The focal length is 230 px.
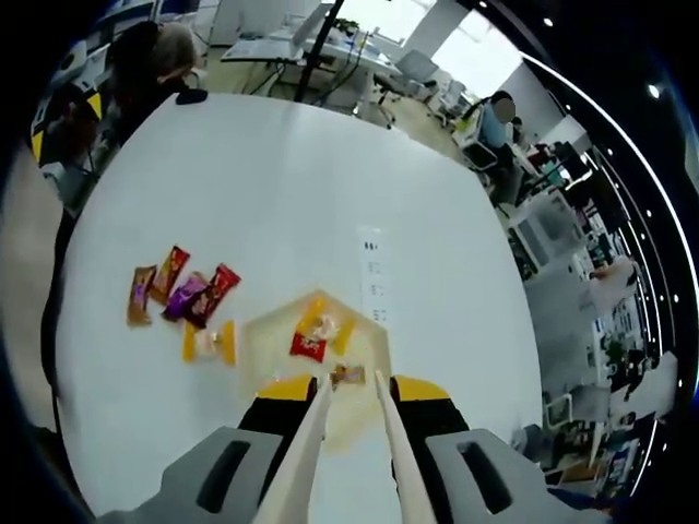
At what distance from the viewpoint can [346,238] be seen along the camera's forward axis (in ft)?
1.32

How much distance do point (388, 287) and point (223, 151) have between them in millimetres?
424

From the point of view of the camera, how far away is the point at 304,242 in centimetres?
36.4

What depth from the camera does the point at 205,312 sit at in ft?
0.81

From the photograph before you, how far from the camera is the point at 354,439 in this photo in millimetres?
258

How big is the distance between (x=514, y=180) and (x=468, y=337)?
2.21 meters

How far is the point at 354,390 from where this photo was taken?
289 millimetres

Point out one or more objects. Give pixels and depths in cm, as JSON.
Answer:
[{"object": "white table", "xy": [273, 186], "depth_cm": 38.5}, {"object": "pale container", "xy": [253, 347], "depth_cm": 26.4}, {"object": "small wrapped snack", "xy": [347, 374], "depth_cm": 29.4}, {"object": "red packet", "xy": [308, 347], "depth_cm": 28.7}, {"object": "yellow sweet", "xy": [210, 341], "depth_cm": 23.1}]

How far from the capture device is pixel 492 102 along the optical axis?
1.48m

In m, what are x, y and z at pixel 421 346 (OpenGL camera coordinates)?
(0.117, -0.133, -0.372)

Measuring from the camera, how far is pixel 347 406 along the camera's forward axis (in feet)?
0.90

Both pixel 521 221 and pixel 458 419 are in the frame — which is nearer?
pixel 458 419

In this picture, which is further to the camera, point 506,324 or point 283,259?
point 506,324

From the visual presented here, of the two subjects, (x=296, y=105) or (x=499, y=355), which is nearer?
(x=499, y=355)

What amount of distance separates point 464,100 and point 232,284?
14.685ft

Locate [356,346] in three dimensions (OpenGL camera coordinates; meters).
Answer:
(0.005, -0.108, -0.312)

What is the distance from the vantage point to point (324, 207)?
1.351ft

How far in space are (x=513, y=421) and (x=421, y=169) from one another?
763mm
